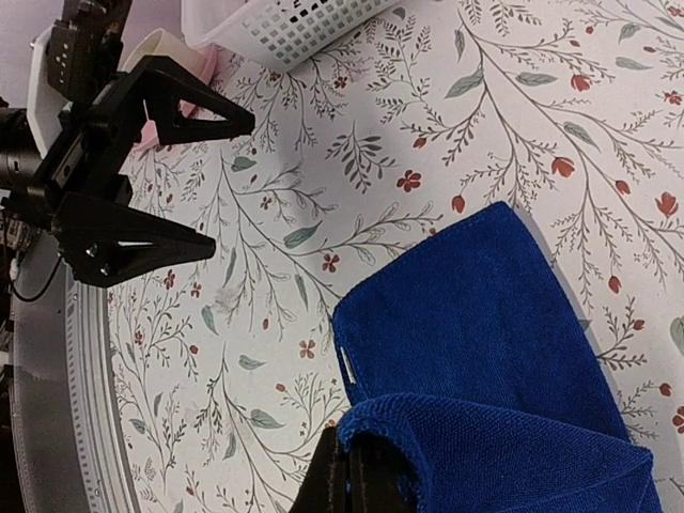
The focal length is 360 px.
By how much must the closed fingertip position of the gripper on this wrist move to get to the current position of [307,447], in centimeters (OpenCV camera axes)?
(-2.7, 8.0, 13.2)

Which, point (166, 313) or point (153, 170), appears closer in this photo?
point (166, 313)

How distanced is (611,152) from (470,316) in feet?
0.468

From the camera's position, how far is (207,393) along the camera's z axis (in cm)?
27.7

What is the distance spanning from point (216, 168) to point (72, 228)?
0.232 m

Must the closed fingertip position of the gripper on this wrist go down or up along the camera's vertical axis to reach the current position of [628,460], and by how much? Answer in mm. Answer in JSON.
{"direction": "down", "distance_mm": 29}

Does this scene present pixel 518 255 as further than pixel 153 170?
No

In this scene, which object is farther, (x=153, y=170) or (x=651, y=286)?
(x=153, y=170)

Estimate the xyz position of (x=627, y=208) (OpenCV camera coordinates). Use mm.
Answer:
(172, -27, 173)

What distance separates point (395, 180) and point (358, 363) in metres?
0.127

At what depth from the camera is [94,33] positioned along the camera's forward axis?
0.103 meters

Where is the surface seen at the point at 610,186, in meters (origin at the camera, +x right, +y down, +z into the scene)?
(0.165, -0.042, 0.181)

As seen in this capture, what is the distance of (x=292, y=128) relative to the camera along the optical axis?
31.3cm

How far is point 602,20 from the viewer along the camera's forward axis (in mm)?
203

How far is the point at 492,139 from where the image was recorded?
22.6 cm

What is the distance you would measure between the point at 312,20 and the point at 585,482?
14.43 inches

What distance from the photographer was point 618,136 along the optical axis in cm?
18.4

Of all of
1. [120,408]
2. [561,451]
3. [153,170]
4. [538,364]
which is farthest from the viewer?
[153,170]

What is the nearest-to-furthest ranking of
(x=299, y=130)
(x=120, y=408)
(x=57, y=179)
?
(x=57, y=179) < (x=299, y=130) < (x=120, y=408)

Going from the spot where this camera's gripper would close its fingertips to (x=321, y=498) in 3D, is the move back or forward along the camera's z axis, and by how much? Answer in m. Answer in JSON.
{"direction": "back", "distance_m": 0.034}

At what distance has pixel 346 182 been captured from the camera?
10.62 inches

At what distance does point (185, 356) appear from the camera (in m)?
0.300

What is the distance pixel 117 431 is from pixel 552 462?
1.372ft

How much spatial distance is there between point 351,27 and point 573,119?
0.221 metres

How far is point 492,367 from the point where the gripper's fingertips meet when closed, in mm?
122

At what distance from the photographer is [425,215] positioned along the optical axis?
234 millimetres

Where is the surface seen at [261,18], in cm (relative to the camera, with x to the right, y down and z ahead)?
(-6.8, -19.4, 25.2)
